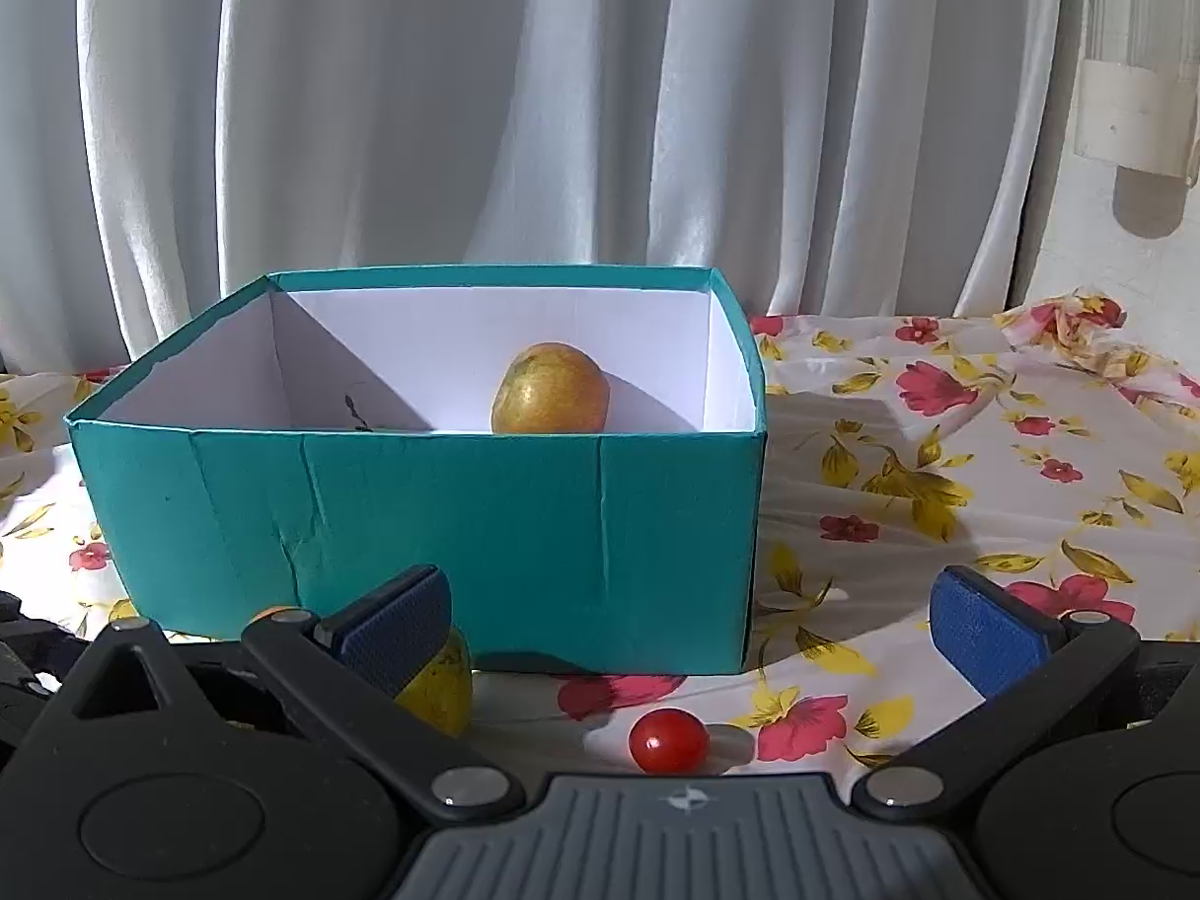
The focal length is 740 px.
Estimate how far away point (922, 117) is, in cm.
58.9
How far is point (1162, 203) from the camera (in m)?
0.513
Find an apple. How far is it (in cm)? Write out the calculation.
Position in the image: (550, 402)
Edge pixels: (498, 388), (610, 388)
Size in pixels = 610 − 498 = 112 px
Actual size ≈ 6.3 cm
Depth = focal length × actual size ÷ size in pixels = 740 × 6.3 ÷ 112 = 41.6 cm
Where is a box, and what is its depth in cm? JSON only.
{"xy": [431, 509], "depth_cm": 23.8}
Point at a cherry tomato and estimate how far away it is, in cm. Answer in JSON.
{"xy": [668, 738], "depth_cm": 23.1}
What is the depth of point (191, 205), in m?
0.467
